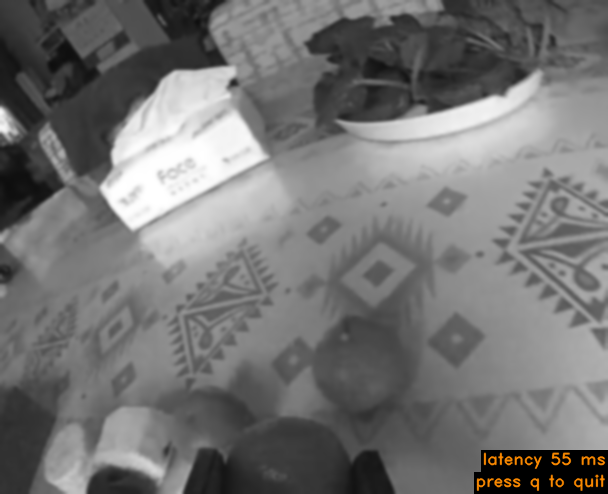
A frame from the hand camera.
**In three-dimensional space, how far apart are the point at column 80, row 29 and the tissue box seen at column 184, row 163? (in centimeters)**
257.8 centimeters

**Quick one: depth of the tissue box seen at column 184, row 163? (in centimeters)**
35.7 centimeters

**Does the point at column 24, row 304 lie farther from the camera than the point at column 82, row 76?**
no

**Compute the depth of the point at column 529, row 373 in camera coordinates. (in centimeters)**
13.9 centimeters

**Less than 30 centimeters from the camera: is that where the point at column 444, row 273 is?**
yes

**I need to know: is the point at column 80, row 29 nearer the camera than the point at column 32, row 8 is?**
yes

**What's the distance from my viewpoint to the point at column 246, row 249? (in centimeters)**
28.1 centimeters

